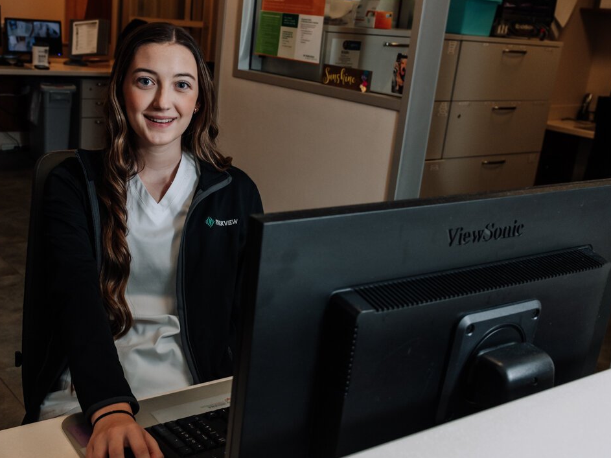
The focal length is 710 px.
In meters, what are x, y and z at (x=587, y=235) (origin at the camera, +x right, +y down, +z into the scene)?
(0.35, 0.01, 0.88)

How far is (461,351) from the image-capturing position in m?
0.75

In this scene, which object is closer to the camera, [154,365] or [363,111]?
[154,365]

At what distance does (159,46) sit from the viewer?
1.38m

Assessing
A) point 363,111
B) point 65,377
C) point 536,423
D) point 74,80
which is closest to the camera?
point 536,423

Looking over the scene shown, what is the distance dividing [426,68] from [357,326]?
195cm

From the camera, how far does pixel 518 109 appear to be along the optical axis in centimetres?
409

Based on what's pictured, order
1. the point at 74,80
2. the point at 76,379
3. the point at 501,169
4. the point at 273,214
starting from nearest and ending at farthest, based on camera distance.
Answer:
the point at 273,214, the point at 76,379, the point at 501,169, the point at 74,80

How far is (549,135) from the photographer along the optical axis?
527 centimetres

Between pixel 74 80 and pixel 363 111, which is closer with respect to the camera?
pixel 363 111

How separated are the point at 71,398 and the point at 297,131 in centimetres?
186

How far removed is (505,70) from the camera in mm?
3914

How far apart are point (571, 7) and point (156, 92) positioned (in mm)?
4694

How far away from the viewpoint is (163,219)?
1385mm

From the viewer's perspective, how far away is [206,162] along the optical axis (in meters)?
1.46

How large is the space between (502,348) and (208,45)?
27.1 feet

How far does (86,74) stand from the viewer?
568cm

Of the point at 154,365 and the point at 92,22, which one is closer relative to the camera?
the point at 154,365

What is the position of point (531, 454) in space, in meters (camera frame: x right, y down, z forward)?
(0.21, 0.21, 0.67)

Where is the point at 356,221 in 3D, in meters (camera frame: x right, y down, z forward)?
(0.05, -0.01, 0.65)

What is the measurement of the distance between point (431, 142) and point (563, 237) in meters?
2.96

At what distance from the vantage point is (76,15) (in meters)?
8.12

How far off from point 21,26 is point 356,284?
6.13m
